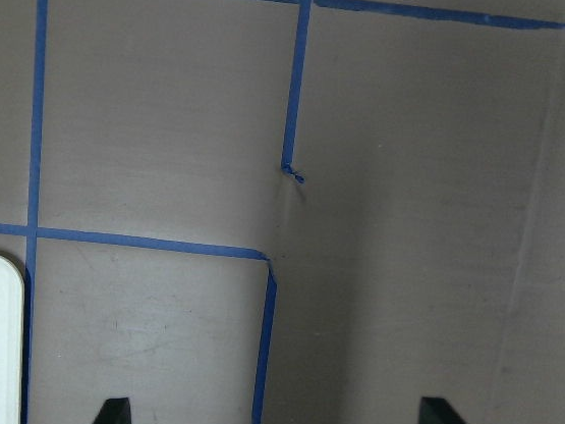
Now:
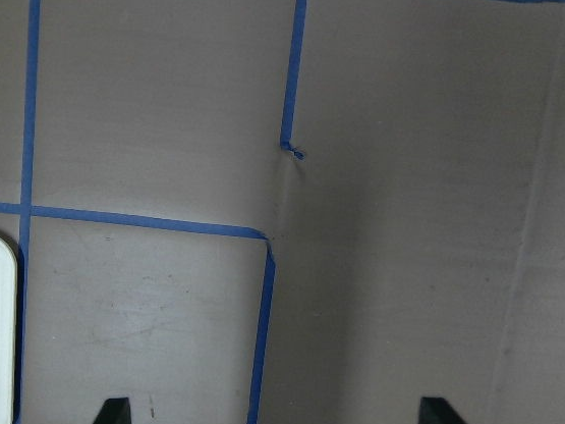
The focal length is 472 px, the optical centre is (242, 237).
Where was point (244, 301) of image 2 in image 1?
[246, 320]
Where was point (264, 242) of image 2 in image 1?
[265, 262]
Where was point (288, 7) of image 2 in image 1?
[289, 34]
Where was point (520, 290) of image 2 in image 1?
[518, 310]
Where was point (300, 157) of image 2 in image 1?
[301, 181]
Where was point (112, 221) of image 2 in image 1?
[117, 243]
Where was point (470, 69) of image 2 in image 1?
[468, 94]
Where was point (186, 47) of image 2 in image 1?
[189, 73]
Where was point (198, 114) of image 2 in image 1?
[200, 138]
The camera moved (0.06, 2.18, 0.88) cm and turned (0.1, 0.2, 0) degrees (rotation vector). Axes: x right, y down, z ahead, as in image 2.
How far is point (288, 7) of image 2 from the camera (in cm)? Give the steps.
In image 1: (289, 34)
Lens distortion: small
Without the rotation = (289, 34) rotated by (-0.1, -0.2, 0) degrees = (287, 35)
Shift in y = 35 - 7 = 28 px
Pixels from centre = 35 - 237 = -202 px
Depth = (focal length * move down - pixels from centre * move ahead) / shift = (472 * 2.18 - (-202) * 0.88) / 28 = (1028.96 - (-177.76)) / 28 = 1206.72 / 28 = 43.1 cm
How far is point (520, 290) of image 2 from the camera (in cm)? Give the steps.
In image 1: (518, 310)
Lens distortion: small
Without the rotation = (518, 310) rotated by (-0.1, -0.2, 0) degrees = (516, 311)
Shift in y = 311 - 290 = 21 px
Pixels from centre = 311 - 237 = 74 px
Depth = (focal length * move down - pixels from centre * move ahead) / shift = (472 * 2.18 - 74 * 0.88) / 21 = (1028.96 - 65.12) / 21 = 963.84 / 21 = 45.9 cm
